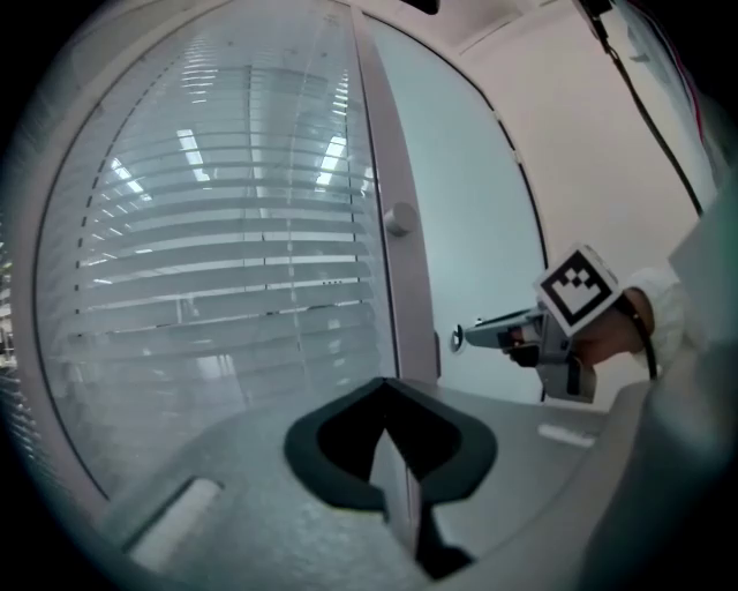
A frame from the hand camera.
### Camera distance of the round knob at (400, 219) (cm)?
16cm

### Camera-to-spot at pixel (264, 230) range (cm)?
12cm

### Roughly how far is the spot at pixel (391, 156) from the round knob at (400, 219) in the actual scene (cm)?
8cm

### Compute the depth of the spot at pixel (391, 156) in camera coordinates. (in cm)
17cm

